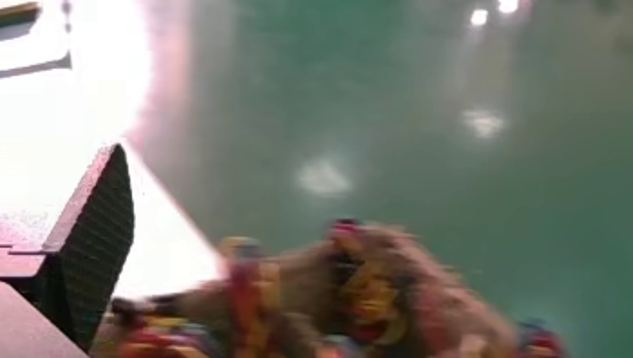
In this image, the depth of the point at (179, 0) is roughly 2.96 m.
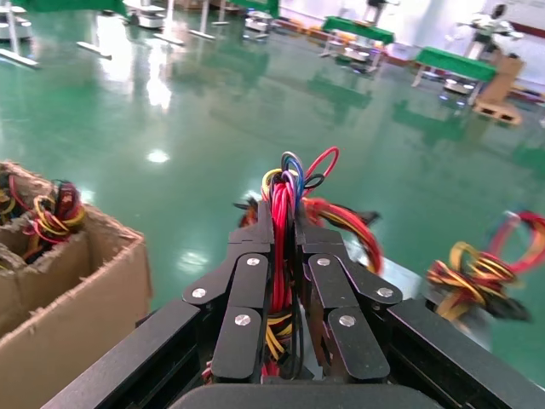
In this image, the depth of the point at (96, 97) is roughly 2.88 m.
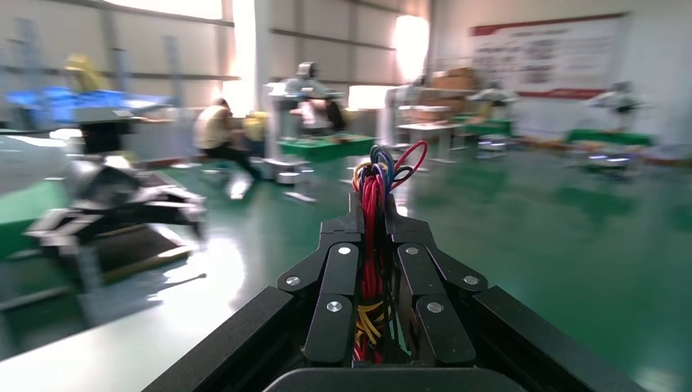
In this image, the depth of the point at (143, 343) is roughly 0.83 m.
